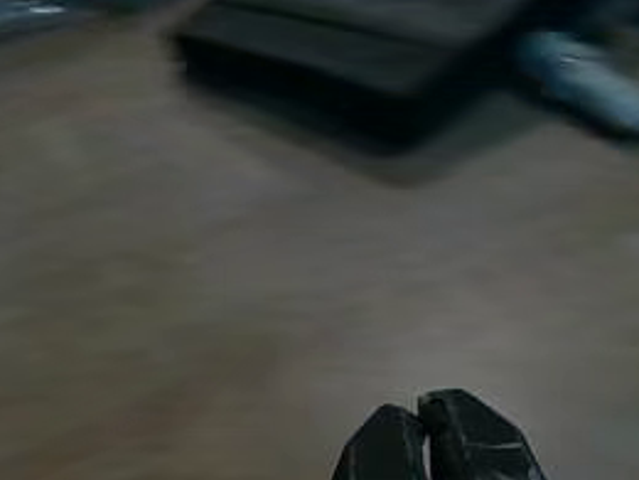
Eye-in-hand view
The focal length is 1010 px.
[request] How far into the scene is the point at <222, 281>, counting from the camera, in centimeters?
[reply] About 29.5 cm.
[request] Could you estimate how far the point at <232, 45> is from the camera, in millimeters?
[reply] The camera is 397 mm from the point at <232, 45>.
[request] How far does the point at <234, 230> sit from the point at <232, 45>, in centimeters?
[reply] They're about 10.7 cm apart.
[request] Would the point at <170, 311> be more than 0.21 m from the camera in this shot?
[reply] Yes
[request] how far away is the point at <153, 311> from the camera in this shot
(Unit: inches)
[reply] About 11.2 in.
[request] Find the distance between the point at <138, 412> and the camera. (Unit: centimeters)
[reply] 25.1 cm or so.
